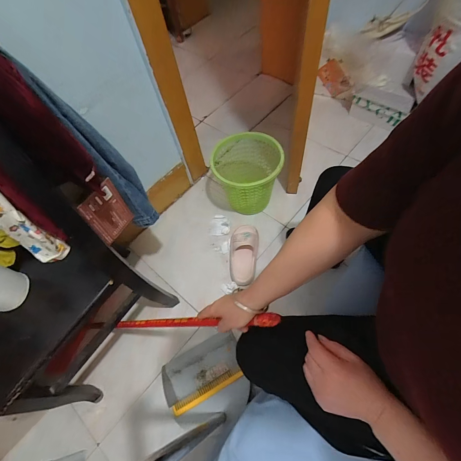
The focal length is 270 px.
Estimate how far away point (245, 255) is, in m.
1.01
